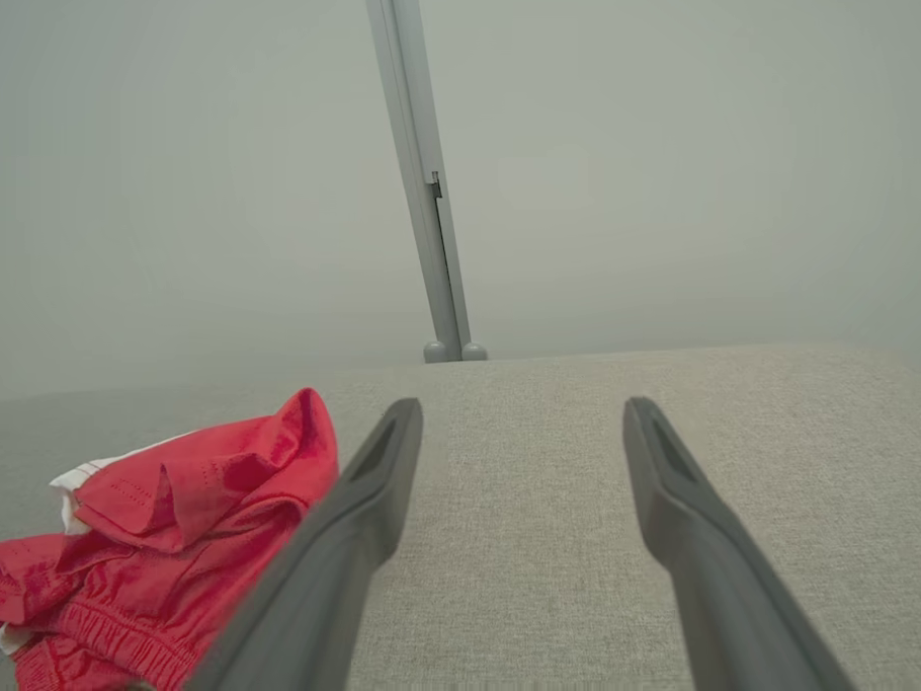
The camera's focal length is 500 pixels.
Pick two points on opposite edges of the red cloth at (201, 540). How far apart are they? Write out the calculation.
Physical span ≈ 18.8 cm
Opposite edges: (14, 655), (335, 458)
Span in pixels = √((335 − 14)² + (655 − 458)²) = 377 px
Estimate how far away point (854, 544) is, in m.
0.268
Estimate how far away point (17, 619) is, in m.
0.215
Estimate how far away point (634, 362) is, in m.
0.466
